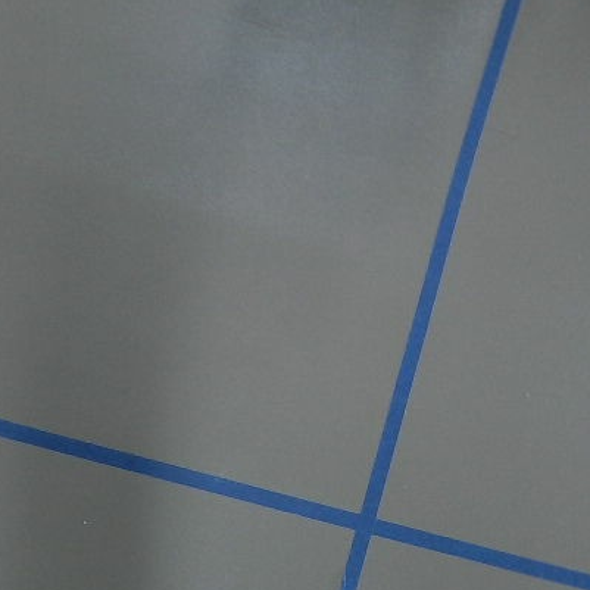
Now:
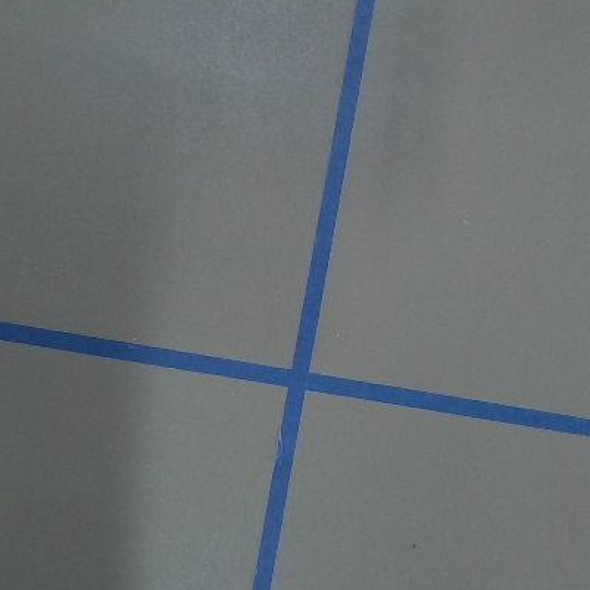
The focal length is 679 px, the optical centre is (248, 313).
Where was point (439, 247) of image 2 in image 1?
[503, 411]
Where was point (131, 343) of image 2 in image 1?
[215, 478]
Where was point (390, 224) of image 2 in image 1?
[460, 386]
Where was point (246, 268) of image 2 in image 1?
[325, 416]
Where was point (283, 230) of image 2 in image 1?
[361, 384]
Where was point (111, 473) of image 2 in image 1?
out of view
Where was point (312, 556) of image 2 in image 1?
out of view
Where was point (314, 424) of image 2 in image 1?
[376, 567]
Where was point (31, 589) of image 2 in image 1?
out of view
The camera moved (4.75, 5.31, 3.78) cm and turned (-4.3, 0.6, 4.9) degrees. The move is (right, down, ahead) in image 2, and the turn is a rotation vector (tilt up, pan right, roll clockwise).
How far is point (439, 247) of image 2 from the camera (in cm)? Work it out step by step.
In image 1: (503, 411)
Lens distortion: small
Corrected for the turn = (503, 411) rotated by (4.3, -0.6, -4.9) degrees = (498, 338)
Parallax in y = 338 − 247 = 91 px
Pixels from centre = 338 − 313 = 25 px
Depth = (focal length × move down − pixels from centre × move ahead) ÷ parallax = (679 × 5.31 − 25 × 3.78) ÷ 91 = (3605.49 − 94.5) ÷ 91 = 3510.99 ÷ 91 = 38.6 cm
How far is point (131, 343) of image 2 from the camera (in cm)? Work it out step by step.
In image 1: (215, 478)
Lens distortion: small
Corrected for the turn = (215, 478) rotated by (4.3, -0.6, -4.9) degrees = (220, 427)
Parallax in x = 220 − 131 = 89 px
Pixels from centre = 220 − 248 = -28 px
Depth = (focal length × move right − pixels from centre × move ahead) ÷ parallax = (679 × 4.75 − (-28) × 3.78) ÷ 89 = (3225.25 − (-105.84)) ÷ 89 = 3331.09 ÷ 89 = 37.4 cm
